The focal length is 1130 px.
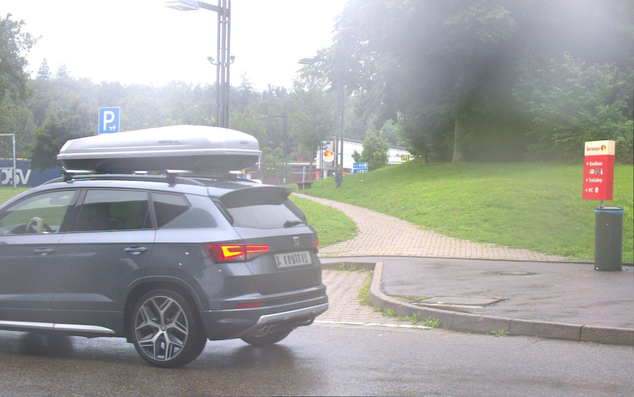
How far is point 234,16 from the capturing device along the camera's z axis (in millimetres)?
23162

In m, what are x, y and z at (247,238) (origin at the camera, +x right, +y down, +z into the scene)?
(-0.54, 0.35, 9.09)

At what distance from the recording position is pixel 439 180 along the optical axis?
3943cm

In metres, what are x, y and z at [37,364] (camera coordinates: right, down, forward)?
(-2.40, 1.45, 9.77)

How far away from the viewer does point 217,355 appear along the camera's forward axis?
9010 mm

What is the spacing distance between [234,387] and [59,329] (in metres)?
1.98

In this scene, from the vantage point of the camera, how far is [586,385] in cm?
864

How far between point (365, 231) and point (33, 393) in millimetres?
17614

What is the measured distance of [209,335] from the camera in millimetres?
9060

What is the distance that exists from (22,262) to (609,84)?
108ft

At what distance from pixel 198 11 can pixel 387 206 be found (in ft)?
46.6

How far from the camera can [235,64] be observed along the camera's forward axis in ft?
76.1

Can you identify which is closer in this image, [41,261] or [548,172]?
[41,261]

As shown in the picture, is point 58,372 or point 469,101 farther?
point 469,101

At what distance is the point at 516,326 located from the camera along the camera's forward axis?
1126cm

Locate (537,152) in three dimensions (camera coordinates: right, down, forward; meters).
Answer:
(9.69, -1.84, 49.38)

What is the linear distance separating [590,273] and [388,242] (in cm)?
694

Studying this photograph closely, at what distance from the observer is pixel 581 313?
11931mm

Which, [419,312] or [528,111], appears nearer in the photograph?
[419,312]

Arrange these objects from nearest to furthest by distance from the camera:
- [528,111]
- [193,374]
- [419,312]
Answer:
[193,374]
[419,312]
[528,111]

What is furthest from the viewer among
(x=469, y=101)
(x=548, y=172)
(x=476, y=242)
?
(x=469, y=101)

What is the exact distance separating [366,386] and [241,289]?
1.24m

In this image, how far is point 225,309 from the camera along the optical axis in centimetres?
899
